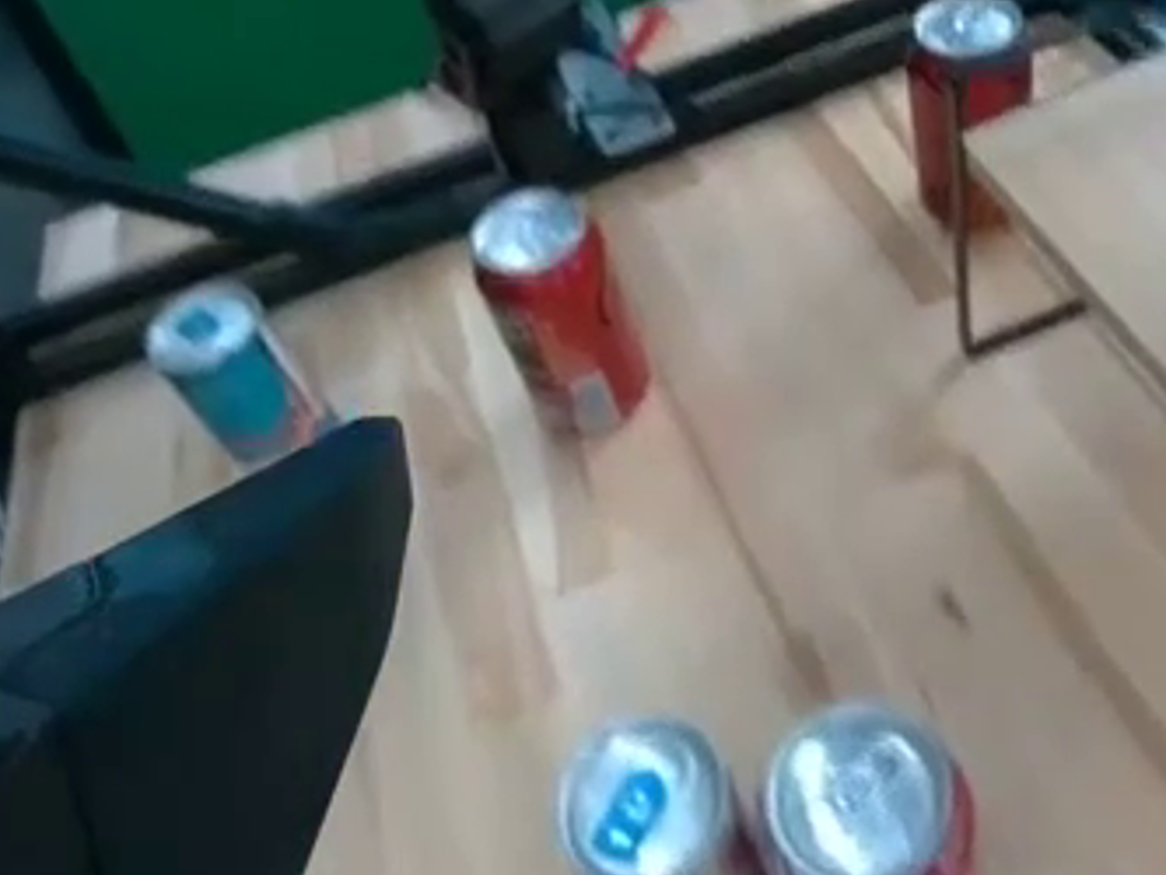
In this photo, which way should my eyes move to go from the red soda can at pixel (547, 288) to the Red Bull can at pixel (215, 348), left or right?
left
A horizontal scan of the image sees the Red Bull can at pixel (215, 348) before the red soda can at pixel (547, 288). At which edge, left or right, does the scan finish?
right
